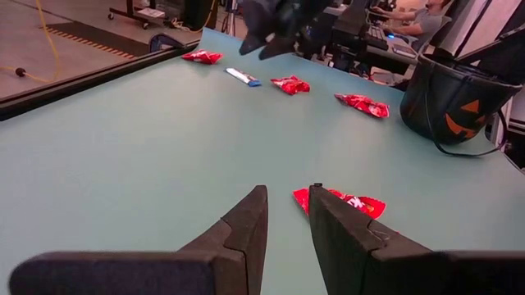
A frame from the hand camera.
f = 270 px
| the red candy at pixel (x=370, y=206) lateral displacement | 105 mm right. |
